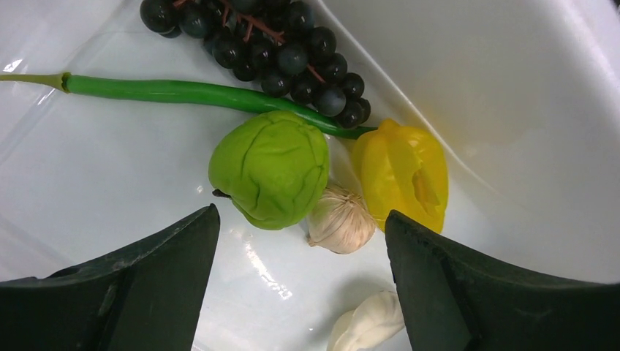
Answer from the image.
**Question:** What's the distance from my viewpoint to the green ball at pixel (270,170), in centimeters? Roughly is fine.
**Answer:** approx. 16 cm

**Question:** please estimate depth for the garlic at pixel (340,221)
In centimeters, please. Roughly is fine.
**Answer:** approx. 19 cm

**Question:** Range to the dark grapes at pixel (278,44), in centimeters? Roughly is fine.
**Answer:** approx. 18 cm

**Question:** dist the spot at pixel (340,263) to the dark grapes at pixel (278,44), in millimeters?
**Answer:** approx. 165 mm

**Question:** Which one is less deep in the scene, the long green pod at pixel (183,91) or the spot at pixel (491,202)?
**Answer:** the long green pod at pixel (183,91)

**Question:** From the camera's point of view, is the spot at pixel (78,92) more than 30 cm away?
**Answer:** no

